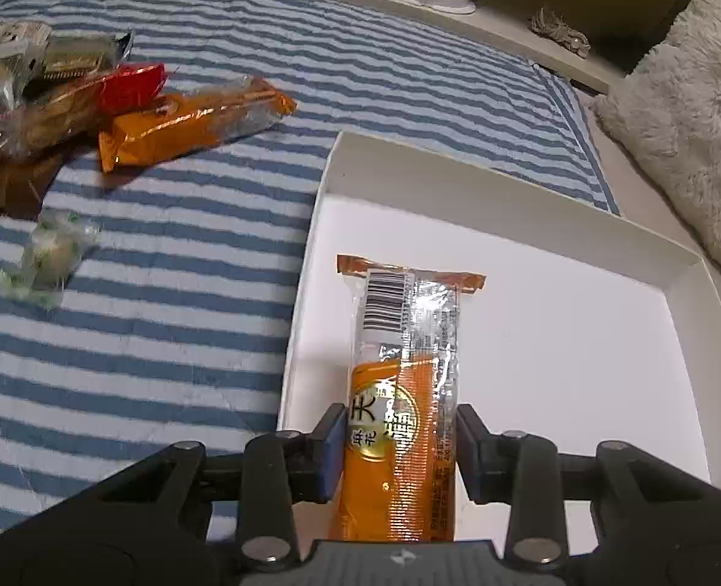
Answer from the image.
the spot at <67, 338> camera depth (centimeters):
19.5
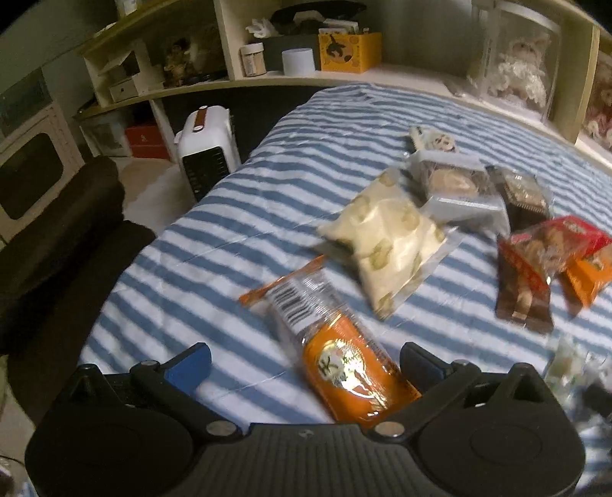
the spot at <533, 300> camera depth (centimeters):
16.4
